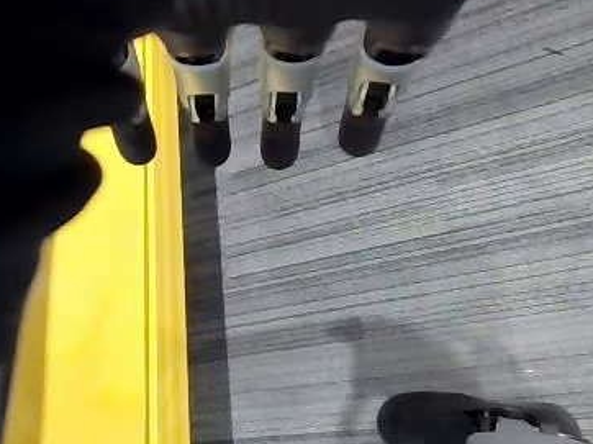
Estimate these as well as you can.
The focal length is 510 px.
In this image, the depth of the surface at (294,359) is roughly 62.0 centimeters.
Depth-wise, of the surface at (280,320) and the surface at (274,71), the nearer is the surface at (274,71).
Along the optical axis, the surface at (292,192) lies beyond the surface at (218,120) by 49.6 centimeters.
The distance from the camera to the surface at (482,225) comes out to 60.6 centimeters.
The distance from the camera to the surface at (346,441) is 58.8 centimeters.
